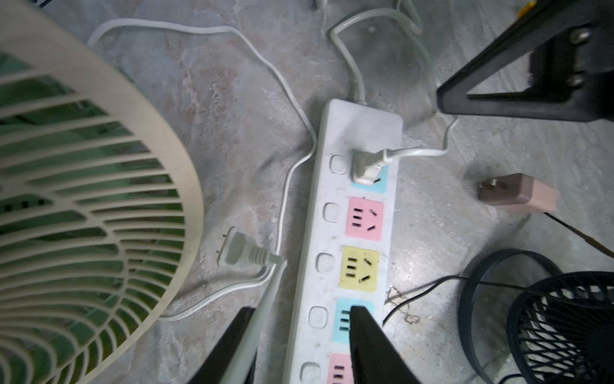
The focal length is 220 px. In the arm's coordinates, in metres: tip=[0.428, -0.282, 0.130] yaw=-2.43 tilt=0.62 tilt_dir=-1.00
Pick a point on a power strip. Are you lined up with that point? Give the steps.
Power strip: pixel (362, 127)
Where the gripper would land if lowered vertically: (291, 268)
Gap right in the image: about 0.065 m
Gap up in the image: about 0.124 m
Image right, in the arm's axes = (cos(yaw), sin(yaw)) = (cos(-2.43), sin(-2.43)) = (-0.757, -0.653)
Image up, in the arm's axes = (-sin(yaw), cos(yaw)) = (0.653, -0.757)
Move = gap right * image right + gap up * image up = 0.065 * (-0.757, -0.653) + 0.124 * (0.653, -0.757) = (0.032, -0.136) m
Goal = tip + move = (0.428, -0.282) + (0.032, -0.136) = (0.460, -0.418) m
Length of the move = sqrt(0.032^2 + (-0.136)^2) = 0.140 m
Lined up (within 0.02 m)? 0.140 >= 0.02, so no
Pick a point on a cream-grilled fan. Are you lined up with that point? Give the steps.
Cream-grilled fan: pixel (83, 199)
Where the gripper would land if lowered vertically: (291, 268)
Gap right in the image: about -0.096 m
Gap up in the image: about 0.048 m
Image right, in the arm's axes = (cos(yaw), sin(yaw)) = (cos(-2.43), sin(-2.43)) = (-0.757, -0.653)
Image up, in the arm's axes = (-sin(yaw), cos(yaw)) = (0.653, -0.757)
Move = gap right * image right + gap up * image up = -0.096 * (-0.757, -0.653) + 0.048 * (0.653, -0.757) = (0.104, 0.026) m
Goal = tip + move = (0.428, -0.282) + (0.104, 0.026) = (0.532, -0.256) m
Length of the move = sqrt(0.104^2 + 0.026^2) = 0.107 m
Lined up (within 0.02 m)? 0.107 >= 0.02, so no
